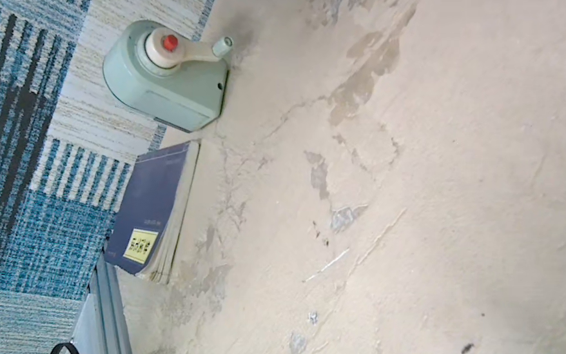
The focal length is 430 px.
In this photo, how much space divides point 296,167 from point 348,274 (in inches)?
3.58

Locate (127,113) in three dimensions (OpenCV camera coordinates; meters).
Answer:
(-0.192, -0.071, 0.608)

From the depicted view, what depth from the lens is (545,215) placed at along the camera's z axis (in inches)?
5.41

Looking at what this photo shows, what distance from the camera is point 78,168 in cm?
61.1

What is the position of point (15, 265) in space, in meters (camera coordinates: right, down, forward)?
(-0.346, 0.114, 0.626)

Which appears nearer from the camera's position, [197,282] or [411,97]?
[411,97]

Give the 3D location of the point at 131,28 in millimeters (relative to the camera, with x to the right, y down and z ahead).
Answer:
(-114, -106, 381)

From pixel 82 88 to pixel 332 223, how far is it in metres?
0.448

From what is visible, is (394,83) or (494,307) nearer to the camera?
(494,307)

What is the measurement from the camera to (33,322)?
2.174ft

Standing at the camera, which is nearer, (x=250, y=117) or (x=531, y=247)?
(x=531, y=247)

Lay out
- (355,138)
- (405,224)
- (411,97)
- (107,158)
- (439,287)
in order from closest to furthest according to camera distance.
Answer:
(439,287) → (405,224) → (411,97) → (355,138) → (107,158)

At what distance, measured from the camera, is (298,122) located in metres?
0.296

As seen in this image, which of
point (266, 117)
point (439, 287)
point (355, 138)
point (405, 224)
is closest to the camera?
point (439, 287)

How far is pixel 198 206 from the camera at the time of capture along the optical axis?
0.400 m

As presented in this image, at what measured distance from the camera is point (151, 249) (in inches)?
16.57

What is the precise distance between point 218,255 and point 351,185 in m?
0.148

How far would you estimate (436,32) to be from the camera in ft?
0.691

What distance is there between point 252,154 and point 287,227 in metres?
0.085

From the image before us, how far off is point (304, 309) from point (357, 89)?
120 millimetres

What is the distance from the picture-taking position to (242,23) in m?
0.433

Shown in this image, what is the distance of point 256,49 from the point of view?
388 millimetres

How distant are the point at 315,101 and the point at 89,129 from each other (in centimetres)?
40.5
